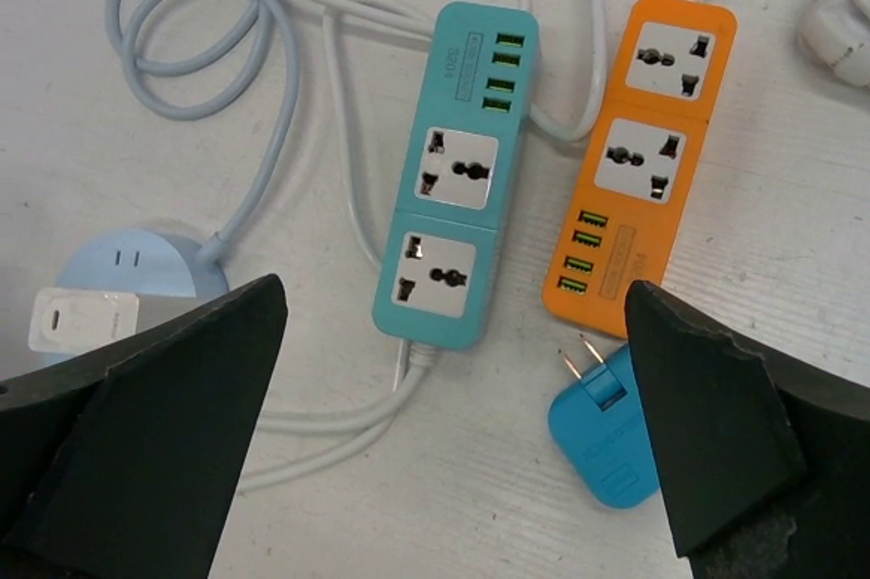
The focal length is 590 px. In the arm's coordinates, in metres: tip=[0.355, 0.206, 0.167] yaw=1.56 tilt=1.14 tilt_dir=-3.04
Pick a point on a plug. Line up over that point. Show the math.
Plug: at (594, 418)
Spot straight below the gripper: (536, 331)
Error right in the image ≈ 0.027 m
Error up in the image ≈ -0.040 m
Image right, in the arm's axes = (cos(yaw), sin(yaw)) = (cos(1.56), sin(1.56)) = (0.011, 1.000)
Image up, in the arm's axes = (-sin(yaw), cos(yaw)) = (-1.000, 0.011)
Move = error right × image right + error up × image up = 0.027 × (0.011, 1.000) + (-0.040) × (-1.000, 0.011) = (0.040, 0.027) m
New position = tip + move = (0.355, 0.206) + (0.040, 0.027) = (0.395, 0.233) m
Distance to move = √(0.040² + 0.027²) = 0.048 m
Lined up already (within 0.02 m)? 0.048 ≥ 0.02, so no
